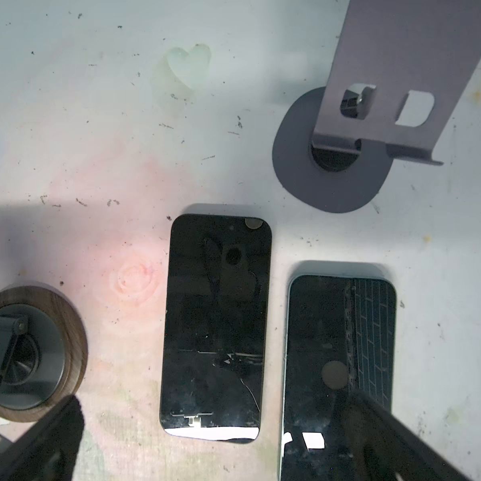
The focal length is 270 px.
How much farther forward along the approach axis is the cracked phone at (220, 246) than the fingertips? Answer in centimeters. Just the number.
11.3
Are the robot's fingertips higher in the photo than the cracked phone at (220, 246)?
no
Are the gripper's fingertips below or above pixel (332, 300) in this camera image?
below
